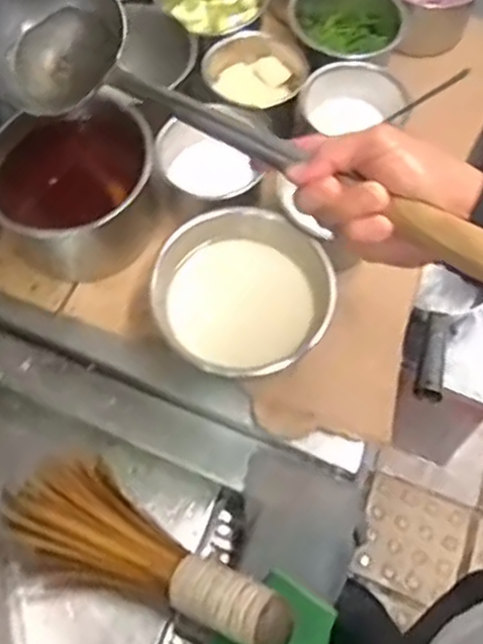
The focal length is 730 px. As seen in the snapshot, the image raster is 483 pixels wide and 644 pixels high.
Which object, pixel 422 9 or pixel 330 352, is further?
pixel 422 9

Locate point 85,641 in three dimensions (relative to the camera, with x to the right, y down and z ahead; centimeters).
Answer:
(-14.5, 28.6, 73.1)

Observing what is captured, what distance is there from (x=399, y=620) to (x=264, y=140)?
3.610ft

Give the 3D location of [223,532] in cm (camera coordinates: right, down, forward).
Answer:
(-1.9, 20.3, 78.0)

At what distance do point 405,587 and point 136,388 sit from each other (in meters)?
0.841

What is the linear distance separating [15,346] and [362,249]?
0.443 m

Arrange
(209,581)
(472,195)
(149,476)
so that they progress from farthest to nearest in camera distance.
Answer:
1. (149,476)
2. (209,581)
3. (472,195)

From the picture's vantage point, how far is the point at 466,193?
1.510ft

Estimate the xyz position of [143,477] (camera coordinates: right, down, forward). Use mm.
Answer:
(-102, 156, 797)

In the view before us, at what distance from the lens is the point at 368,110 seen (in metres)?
0.833

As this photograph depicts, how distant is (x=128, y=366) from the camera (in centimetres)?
76.0

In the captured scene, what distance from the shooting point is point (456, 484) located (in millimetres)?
1514

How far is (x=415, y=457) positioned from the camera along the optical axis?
1535 millimetres

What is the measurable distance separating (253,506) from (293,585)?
79 millimetres

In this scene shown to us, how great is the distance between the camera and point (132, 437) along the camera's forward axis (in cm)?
75.5

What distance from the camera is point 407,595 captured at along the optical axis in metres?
1.396

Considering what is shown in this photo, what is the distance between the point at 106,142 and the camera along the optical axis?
2.464 feet

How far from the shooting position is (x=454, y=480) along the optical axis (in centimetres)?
151.6

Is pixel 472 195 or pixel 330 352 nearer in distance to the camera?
pixel 472 195

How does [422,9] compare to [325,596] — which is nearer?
[325,596]

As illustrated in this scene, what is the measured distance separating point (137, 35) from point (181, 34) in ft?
0.187

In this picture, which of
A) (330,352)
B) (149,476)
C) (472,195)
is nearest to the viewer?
(472,195)

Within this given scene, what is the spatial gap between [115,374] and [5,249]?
0.639 feet
